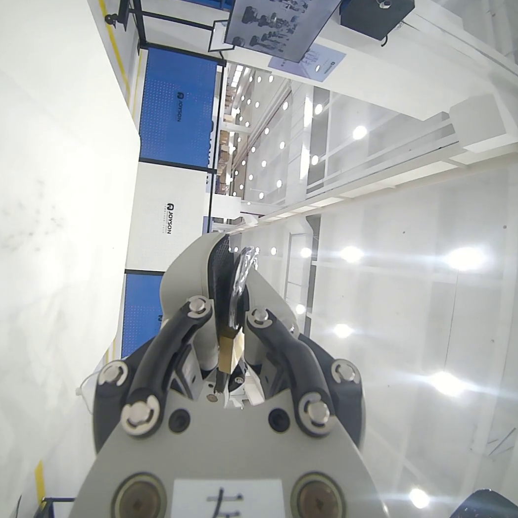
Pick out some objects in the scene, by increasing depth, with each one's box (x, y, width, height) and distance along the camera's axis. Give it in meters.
1. blue partition panel: [140, 47, 77, 120]; 2.753 m
2. white partition panel: [126, 162, 81, 109]; 2.787 m
3. blue partition panel: [122, 274, 40, 84]; 2.883 m

